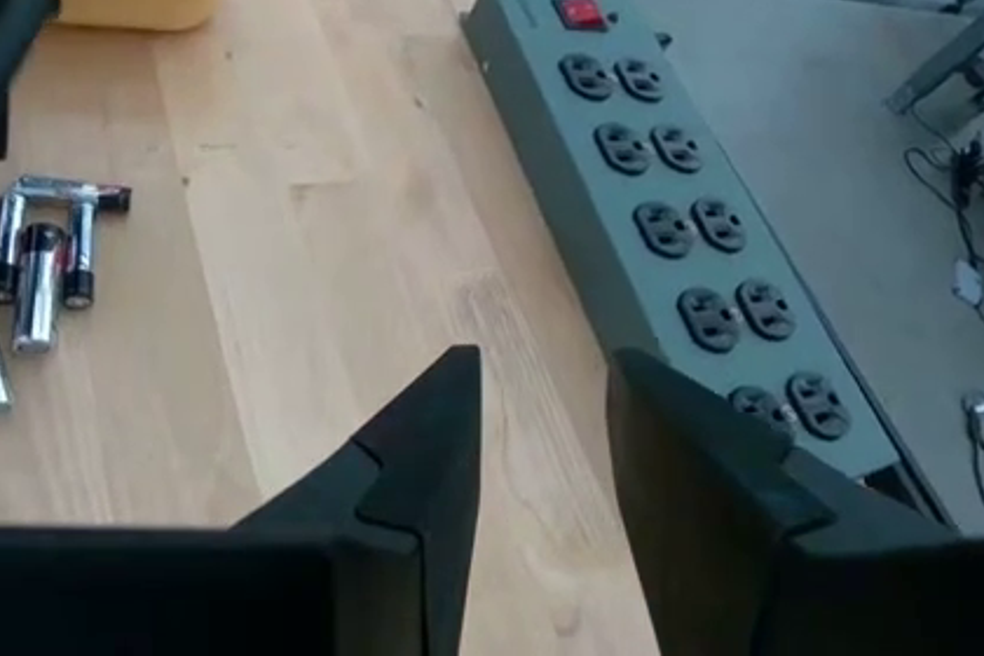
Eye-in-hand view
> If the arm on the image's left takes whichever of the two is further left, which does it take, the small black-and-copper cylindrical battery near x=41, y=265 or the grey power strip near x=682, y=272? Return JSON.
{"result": "the small black-and-copper cylindrical battery"}
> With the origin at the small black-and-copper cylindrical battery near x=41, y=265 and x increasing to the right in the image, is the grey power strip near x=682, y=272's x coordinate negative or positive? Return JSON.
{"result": "positive"}
